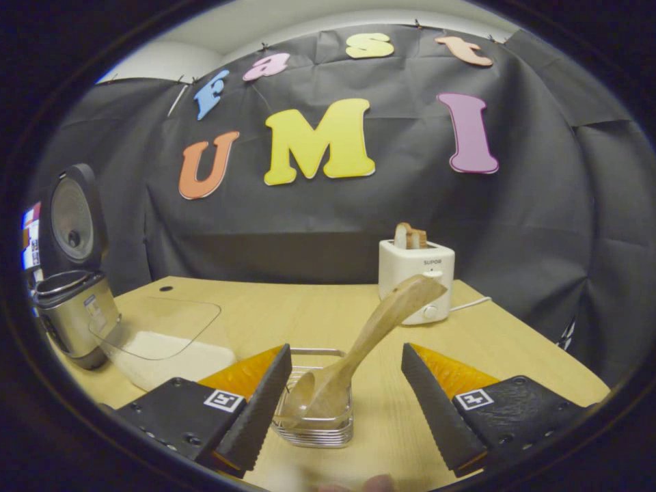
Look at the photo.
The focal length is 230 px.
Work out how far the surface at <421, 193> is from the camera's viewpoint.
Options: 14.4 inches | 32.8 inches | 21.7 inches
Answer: 21.7 inches
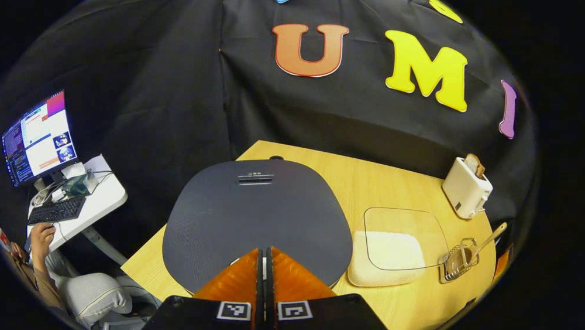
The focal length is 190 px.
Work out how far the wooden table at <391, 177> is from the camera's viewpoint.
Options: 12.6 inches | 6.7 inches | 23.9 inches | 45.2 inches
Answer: 23.9 inches
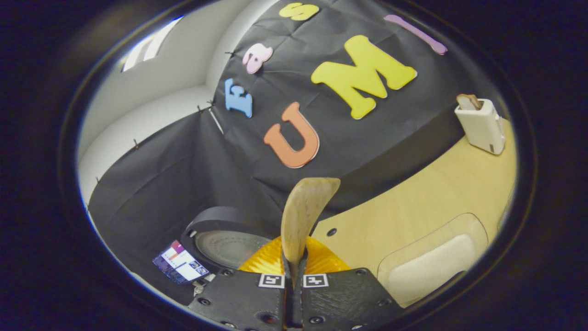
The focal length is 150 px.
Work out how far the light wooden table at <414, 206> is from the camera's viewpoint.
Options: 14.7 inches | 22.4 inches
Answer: 14.7 inches
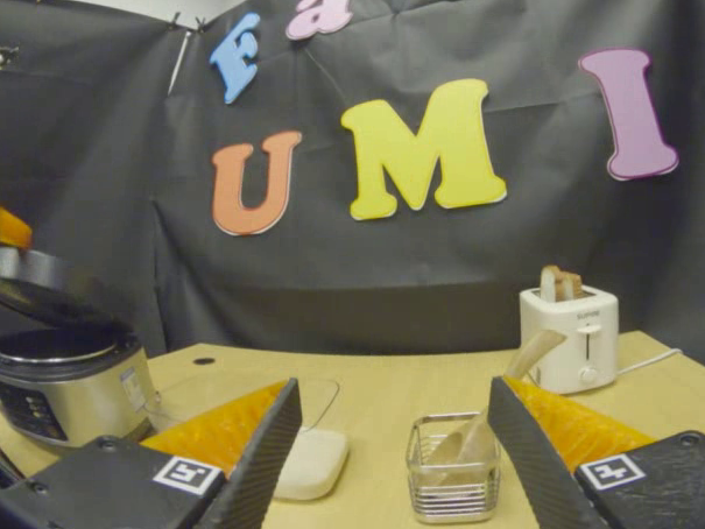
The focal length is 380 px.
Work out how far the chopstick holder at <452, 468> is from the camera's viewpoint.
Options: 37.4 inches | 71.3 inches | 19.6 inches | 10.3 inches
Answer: 10.3 inches
